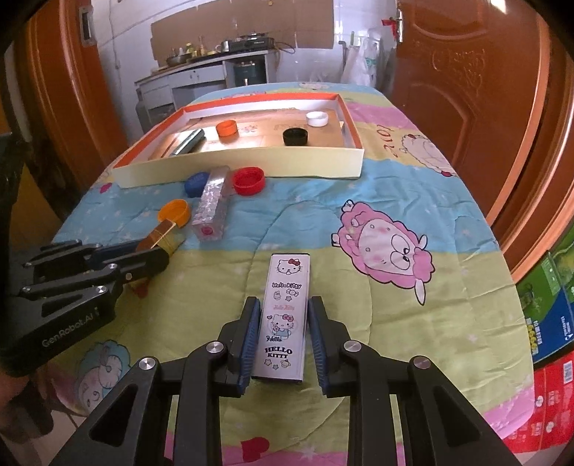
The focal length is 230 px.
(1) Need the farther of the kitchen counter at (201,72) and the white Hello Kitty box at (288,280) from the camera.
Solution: the kitchen counter
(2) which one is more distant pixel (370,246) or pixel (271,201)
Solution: pixel (271,201)
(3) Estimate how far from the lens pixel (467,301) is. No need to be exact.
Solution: approximately 0.12 meters
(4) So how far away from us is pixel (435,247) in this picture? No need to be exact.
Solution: approximately 0.15 meters
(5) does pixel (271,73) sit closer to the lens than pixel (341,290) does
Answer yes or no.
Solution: no
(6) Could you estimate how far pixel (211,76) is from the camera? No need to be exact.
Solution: approximately 1.40 meters
